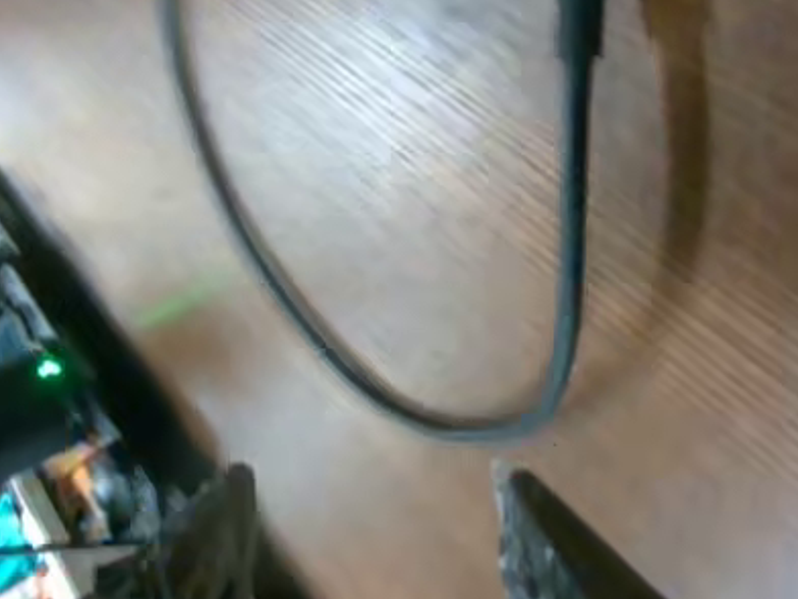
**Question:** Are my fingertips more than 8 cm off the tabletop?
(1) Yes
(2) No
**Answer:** (2)

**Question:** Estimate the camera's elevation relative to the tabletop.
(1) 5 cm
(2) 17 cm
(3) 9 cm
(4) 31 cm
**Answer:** (3)

